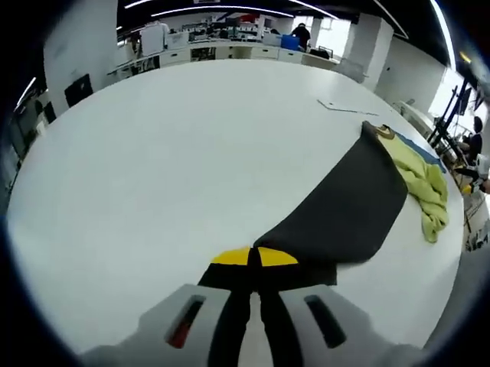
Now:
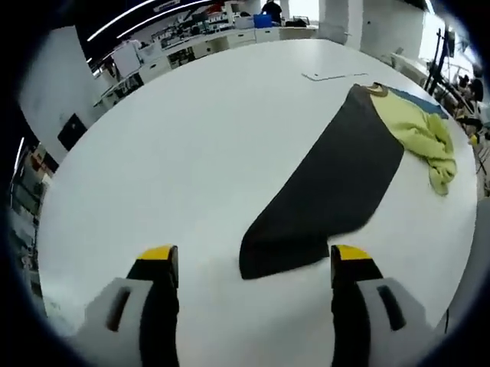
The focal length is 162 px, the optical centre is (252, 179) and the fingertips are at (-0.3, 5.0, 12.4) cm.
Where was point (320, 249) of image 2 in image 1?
[327, 275]
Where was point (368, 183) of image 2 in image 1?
[375, 218]
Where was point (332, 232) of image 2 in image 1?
[340, 260]
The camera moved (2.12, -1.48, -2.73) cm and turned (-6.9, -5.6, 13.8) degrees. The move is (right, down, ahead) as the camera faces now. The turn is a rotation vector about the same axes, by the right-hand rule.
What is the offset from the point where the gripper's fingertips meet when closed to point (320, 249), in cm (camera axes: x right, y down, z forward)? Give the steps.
Same point in image 1: (327, 275)
Lens distortion: too large to triangulate
Depth by eye ≈ 14.2 cm
Right of the camera ≈ 6.8 cm
Down from the camera ≈ 7.1 cm
Offset = (right, down, depth) − fingertips = (6.8, 7.1, 14.2) − (-0.3, 5.0, 12.4) = (7.1, 2.1, 1.8) cm
Between the fingers? no
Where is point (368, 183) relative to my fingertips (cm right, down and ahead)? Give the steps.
Same point in image 1: (375, 218)
Lens distortion: too large to triangulate
Depth by eye ≈ 17.1 cm
Right of the camera ≈ 15.0 cm
Down from the camera ≈ 0.6 cm
Offset = (right, down, depth) − fingertips = (15.0, 0.6, 17.1) − (-0.3, 5.0, 12.4) = (15.3, -4.4, 4.7) cm
Between the fingers? no
